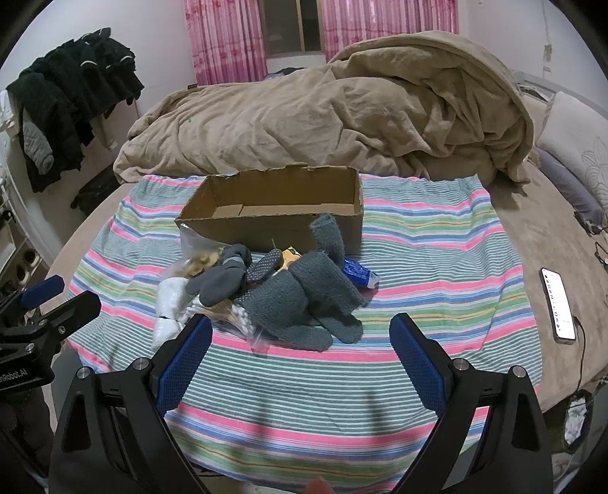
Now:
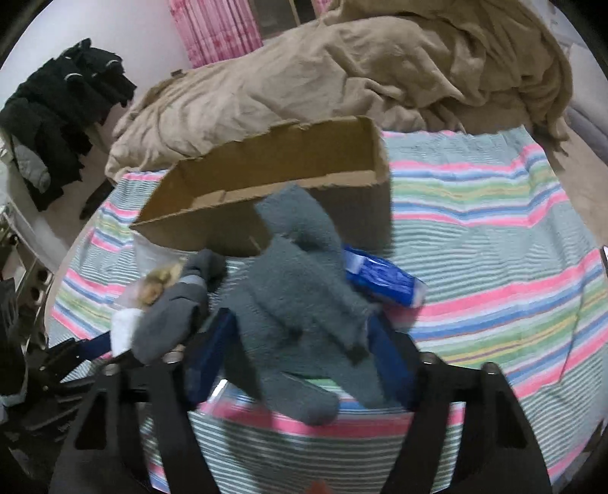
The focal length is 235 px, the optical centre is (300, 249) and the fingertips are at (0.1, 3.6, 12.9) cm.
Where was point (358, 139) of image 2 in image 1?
[346, 182]
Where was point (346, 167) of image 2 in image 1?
[335, 200]
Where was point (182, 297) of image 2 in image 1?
[236, 267]
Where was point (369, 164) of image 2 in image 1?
[351, 200]
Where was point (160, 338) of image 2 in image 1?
[220, 289]
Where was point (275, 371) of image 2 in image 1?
[296, 322]
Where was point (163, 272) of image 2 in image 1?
[204, 256]
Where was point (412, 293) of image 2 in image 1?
[367, 279]
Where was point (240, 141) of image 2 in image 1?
[262, 171]
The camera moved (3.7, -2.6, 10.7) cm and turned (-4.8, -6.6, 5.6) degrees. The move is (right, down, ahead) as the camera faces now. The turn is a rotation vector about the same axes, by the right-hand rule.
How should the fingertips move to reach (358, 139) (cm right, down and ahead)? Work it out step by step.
Match in image 1: (346, 182)
Lens distortion: too large to triangulate
Depth by eye ≈ 22.3 cm
Right of the camera ≈ 6.2 cm
Down from the camera ≈ -11.6 cm
Offset = (right, down, depth) - fingertips = (6.2, -11.6, 22.3) - (0.1, 3.6, 12.9) = (6.1, -15.2, 9.4) cm
Would the fingertips close on that exact spot? no
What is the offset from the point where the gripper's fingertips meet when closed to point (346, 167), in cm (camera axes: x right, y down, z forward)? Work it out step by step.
Match in image 1: (335, 200)
Lens distortion: too large to triangulate
Depth by eye ≈ 24.9 cm
Right of the camera ≈ 5.2 cm
Down from the camera ≈ -9.3 cm
Offset = (right, down, depth) - fingertips = (5.2, -9.3, 24.9) - (0.1, 3.6, 12.9) = (5.1, -12.9, 12.0) cm
Would the fingertips close on that exact spot? no
